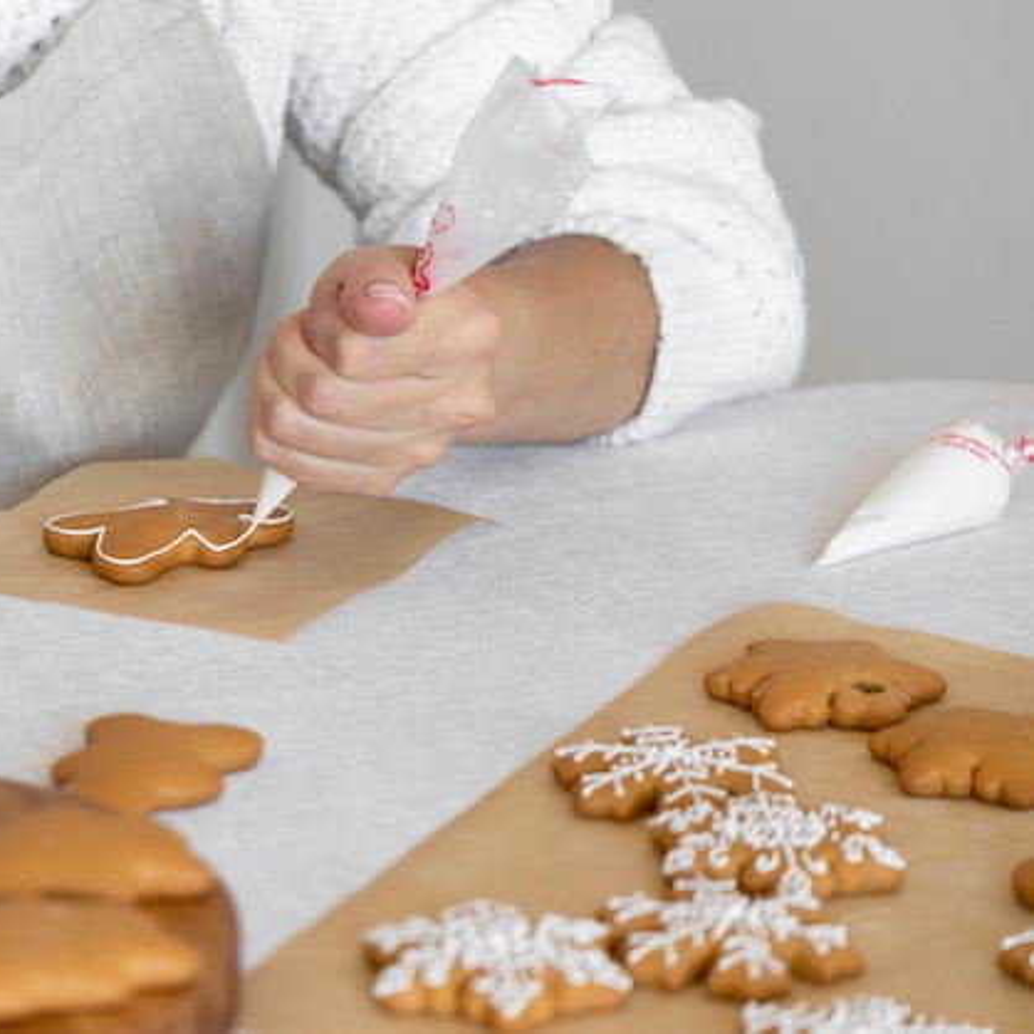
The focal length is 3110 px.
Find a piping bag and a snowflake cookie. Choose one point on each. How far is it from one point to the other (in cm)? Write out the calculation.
Piping bag: at (498, 191), depth ≈ 131.6 cm
Snowflake cookie: at (728, 941), depth ≈ 103.0 cm
Offset across the image ≈ 28.4 cm
Depth offset = 131.6 − 103.0 = 28.6 cm
Straight-line distance = √(offset across the image² + depth offset²) = √(28.4² + 28.6²) = 40.3 cm
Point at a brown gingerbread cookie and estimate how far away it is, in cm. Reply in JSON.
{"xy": [75, 859], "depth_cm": 102.0}
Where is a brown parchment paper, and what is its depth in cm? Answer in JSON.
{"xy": [199, 594], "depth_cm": 136.0}
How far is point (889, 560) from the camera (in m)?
1.424
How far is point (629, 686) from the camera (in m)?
1.265
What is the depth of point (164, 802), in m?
1.128
